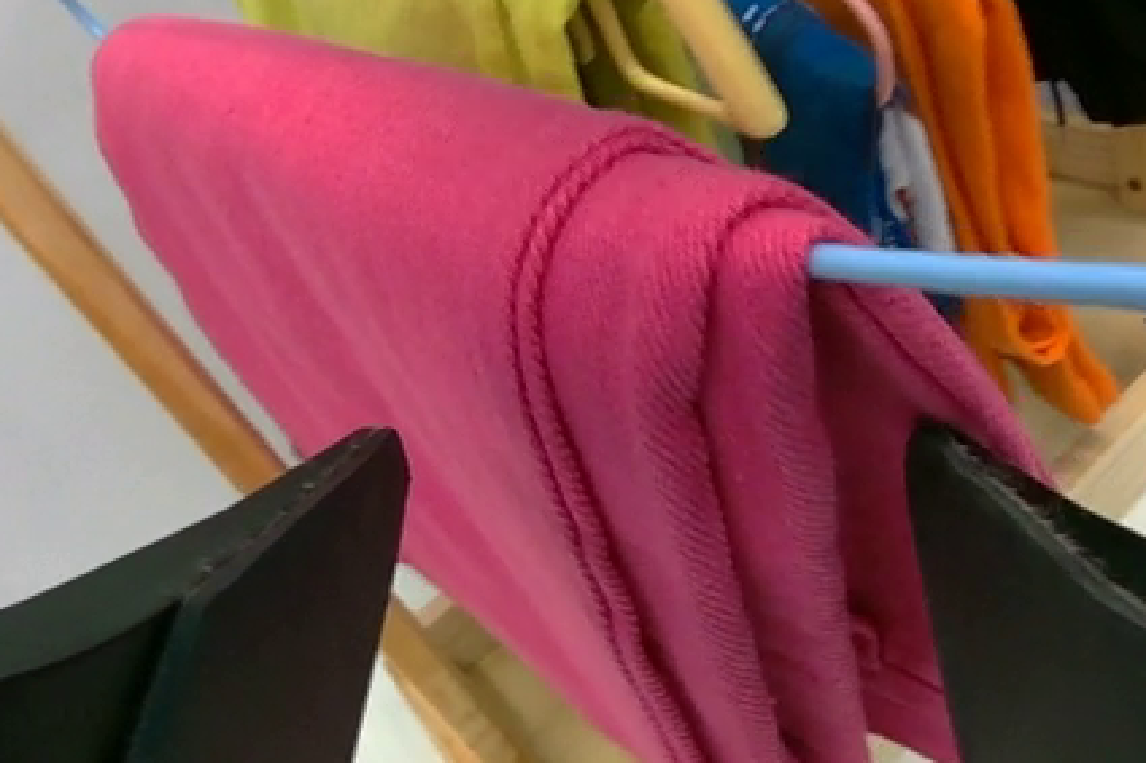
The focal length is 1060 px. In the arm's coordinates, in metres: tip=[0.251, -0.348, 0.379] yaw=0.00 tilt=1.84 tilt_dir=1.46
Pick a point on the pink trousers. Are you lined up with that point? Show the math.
Pink trousers: pixel (524, 370)
Spot straight below the gripper: (651, 452)
Offset right in the picture ~ -0.011 m
Offset up in the picture ~ 0.001 m
Picture right, in the arm's axes = (cos(yaw), sin(yaw)) = (cos(0.00), sin(0.00)) = (1.000, 0.000)
Picture up, in the arm's axes = (-sin(yaw), cos(yaw)) = (0.000, 1.000)
Move = offset right * picture right + offset up * picture up = -0.011 * (1.000, 0.000) + 0.001 * (0.000, 1.000) = (-0.011, 0.001) m
Target = tip + move = (0.251, -0.348) + (-0.011, 0.001) = (0.240, -0.347) m
Length of the move = sqrt((-0.011)**2 + 0.001**2) = 0.011 m
Lined up (within 0.02 m)? 0.011 < 0.02, so yes
